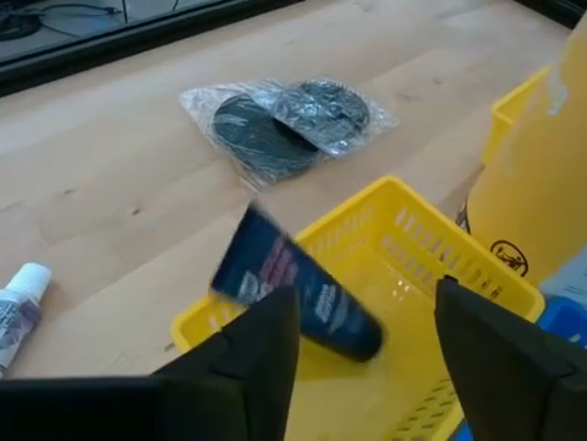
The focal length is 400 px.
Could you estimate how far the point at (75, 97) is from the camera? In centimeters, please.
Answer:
35.2
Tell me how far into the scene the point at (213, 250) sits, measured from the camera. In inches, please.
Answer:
10.6
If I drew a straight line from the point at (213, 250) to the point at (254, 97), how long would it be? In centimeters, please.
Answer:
14.6
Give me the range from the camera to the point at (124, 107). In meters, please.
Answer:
0.349
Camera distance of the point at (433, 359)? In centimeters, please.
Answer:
22.9
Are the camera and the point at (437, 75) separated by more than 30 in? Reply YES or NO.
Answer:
NO
